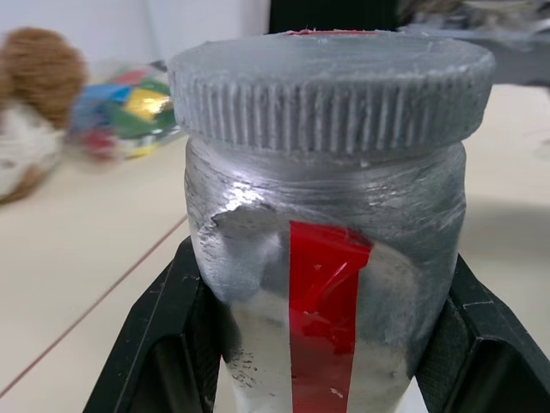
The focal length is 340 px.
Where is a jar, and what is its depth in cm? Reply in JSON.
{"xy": [346, 178], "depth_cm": 5.2}
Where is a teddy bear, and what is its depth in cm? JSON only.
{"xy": [43, 72], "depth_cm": 29.8}
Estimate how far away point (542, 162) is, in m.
0.353
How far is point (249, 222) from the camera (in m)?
0.056
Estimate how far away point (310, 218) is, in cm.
5.4
